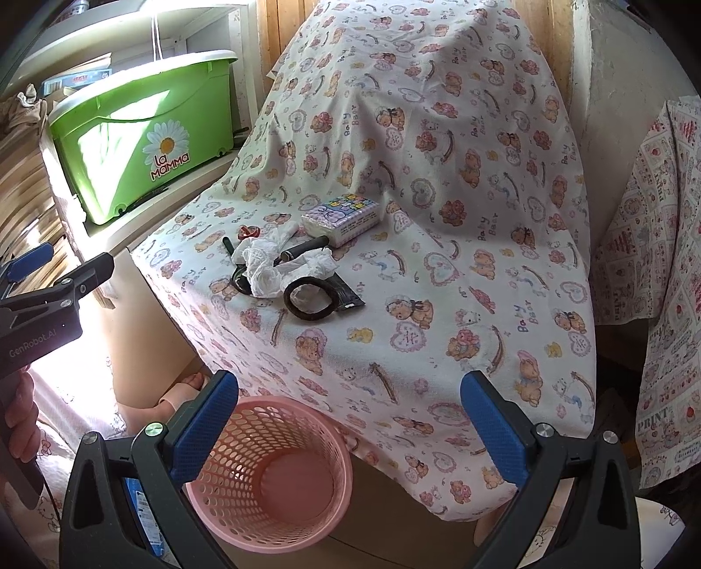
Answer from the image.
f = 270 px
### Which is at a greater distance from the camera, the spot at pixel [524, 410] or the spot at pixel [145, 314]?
spot at pixel [145, 314]

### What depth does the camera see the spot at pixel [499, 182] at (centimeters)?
26.1

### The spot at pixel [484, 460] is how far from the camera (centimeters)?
19.7

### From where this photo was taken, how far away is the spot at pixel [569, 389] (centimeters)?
14.4

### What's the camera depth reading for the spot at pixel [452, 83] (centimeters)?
25.1

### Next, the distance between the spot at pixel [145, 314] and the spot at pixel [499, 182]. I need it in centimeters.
64.3

